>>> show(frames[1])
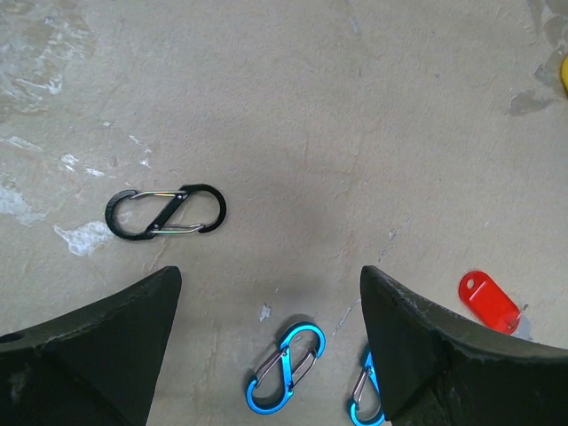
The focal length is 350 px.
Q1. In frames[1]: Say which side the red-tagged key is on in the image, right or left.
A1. right

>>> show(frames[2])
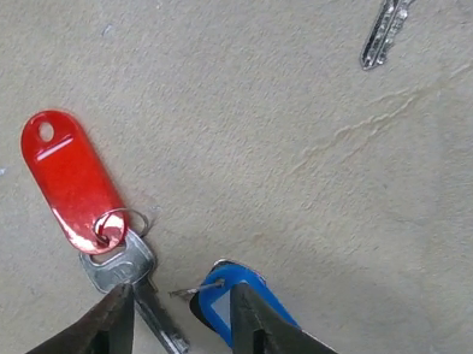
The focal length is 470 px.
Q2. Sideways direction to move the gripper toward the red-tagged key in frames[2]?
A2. left

